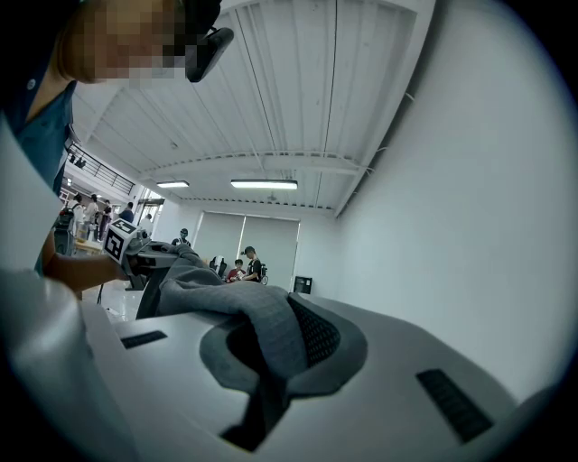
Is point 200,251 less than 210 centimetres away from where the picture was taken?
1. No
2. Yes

1

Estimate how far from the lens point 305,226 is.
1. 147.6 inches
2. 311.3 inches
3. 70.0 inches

1

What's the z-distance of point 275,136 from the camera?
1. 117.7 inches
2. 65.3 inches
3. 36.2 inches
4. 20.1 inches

2

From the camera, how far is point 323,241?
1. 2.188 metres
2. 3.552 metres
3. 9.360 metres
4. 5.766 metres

2

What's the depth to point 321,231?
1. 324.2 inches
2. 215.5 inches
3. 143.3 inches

3

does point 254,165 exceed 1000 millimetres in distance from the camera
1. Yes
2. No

1

